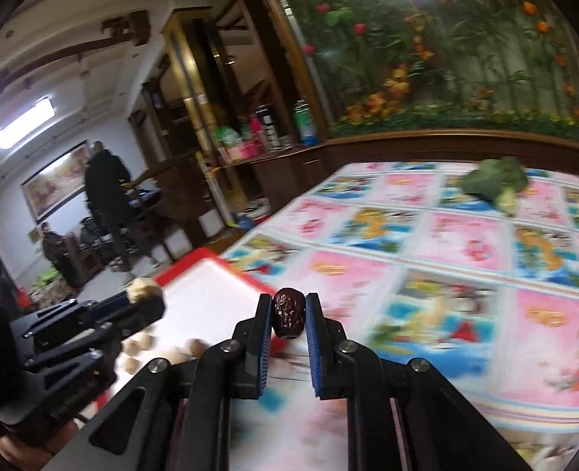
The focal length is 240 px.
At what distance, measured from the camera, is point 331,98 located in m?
1.303

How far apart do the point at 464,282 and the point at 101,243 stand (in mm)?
3762

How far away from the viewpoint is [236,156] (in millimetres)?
1912

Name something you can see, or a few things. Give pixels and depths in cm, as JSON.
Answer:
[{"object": "dark red date", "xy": [288, 313], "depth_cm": 11.1}, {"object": "person", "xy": [106, 203], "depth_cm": 202.4}]

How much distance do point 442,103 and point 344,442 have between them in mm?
1351

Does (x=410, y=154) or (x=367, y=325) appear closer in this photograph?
(x=367, y=325)

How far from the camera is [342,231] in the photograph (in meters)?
0.386

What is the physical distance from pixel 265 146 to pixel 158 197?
241.8 cm

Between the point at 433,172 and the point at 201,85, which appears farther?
the point at 201,85

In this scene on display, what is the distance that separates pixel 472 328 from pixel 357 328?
117 millimetres

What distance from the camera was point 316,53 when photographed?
3.749ft

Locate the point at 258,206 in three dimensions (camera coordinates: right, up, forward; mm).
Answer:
(-255, 241, 1974)

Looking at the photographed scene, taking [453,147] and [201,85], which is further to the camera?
[201,85]

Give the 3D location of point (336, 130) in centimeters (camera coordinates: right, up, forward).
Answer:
(29.6, 66.6, 138.3)

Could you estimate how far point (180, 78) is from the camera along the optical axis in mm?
1838

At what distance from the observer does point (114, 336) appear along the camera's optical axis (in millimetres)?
109

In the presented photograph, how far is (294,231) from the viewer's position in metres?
0.435

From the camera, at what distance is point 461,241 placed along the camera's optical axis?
0.261 meters
